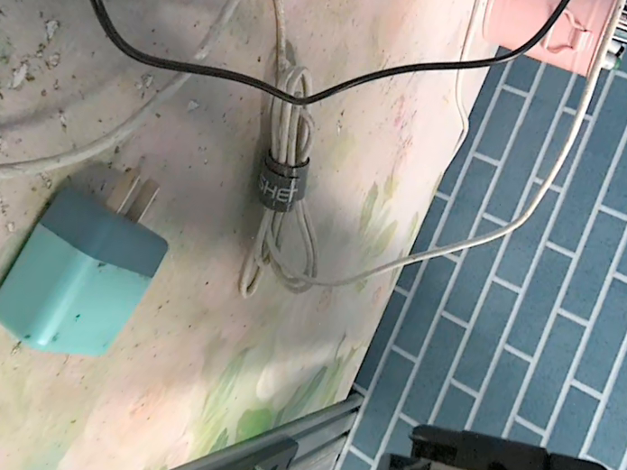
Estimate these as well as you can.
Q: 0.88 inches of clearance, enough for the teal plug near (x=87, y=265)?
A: no
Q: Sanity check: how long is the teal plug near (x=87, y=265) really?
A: 2.6 inches, roughly.
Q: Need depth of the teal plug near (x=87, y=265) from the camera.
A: Looks like 7.7 inches.
